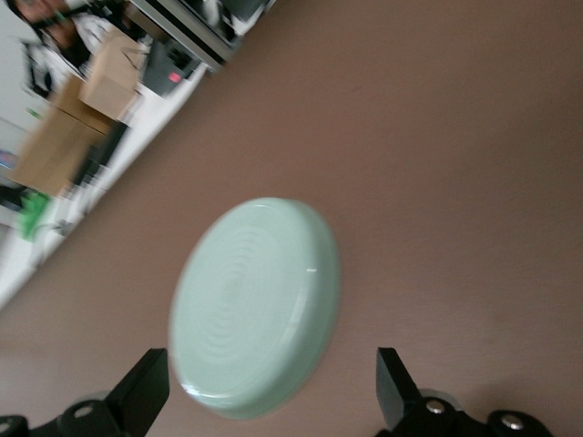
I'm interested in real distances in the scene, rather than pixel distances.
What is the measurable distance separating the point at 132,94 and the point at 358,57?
30.16 inches

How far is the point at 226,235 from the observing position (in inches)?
12.15

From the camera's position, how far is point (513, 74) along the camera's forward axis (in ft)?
0.688

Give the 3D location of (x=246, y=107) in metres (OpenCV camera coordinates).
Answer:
(-0.057, -0.137, 0.421)

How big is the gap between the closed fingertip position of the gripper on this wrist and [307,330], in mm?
60

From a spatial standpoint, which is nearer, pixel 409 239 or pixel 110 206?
pixel 409 239

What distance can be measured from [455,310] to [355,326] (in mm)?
60

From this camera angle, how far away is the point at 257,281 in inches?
10.15

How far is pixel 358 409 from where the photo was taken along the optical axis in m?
0.195

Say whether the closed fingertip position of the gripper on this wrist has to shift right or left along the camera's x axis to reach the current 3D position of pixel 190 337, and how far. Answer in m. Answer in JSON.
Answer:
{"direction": "left", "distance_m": 0.074}

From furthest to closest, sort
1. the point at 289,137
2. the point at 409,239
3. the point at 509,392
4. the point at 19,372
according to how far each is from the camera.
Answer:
the point at 19,372 → the point at 289,137 → the point at 409,239 → the point at 509,392

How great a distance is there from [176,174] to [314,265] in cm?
32.0

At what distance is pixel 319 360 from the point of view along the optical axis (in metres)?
0.223

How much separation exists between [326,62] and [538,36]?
184 millimetres

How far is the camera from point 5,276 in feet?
3.350

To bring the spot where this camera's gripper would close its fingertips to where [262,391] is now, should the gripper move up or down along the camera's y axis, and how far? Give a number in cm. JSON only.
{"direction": "down", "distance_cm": 4.5}

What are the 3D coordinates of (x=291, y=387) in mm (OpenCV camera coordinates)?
(-2, 105, 223)

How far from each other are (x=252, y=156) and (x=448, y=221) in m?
0.225

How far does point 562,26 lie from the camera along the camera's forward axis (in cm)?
20.1

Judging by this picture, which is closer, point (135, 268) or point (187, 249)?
point (187, 249)

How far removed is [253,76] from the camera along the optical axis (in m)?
0.437

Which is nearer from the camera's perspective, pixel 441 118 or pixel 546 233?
pixel 546 233

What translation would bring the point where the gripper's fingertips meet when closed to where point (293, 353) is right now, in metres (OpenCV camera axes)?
(0.010, 0.019, 0.054)

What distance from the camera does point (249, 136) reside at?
1.281 feet

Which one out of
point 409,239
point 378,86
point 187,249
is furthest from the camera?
point 187,249

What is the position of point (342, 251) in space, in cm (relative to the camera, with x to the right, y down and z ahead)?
(3.3, 2.0, 24.6)

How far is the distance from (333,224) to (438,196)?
0.253 ft
